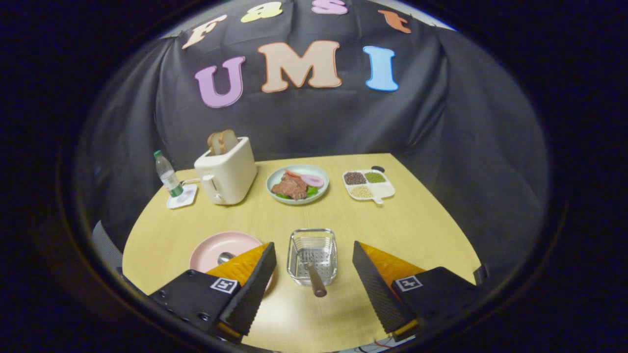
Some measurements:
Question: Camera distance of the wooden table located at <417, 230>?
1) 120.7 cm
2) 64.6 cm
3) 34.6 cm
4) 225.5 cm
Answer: 3

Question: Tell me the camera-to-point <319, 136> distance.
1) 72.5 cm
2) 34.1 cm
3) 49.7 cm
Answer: 1

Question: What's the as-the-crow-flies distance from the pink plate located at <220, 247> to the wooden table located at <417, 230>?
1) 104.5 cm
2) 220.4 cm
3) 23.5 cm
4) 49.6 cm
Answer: 4

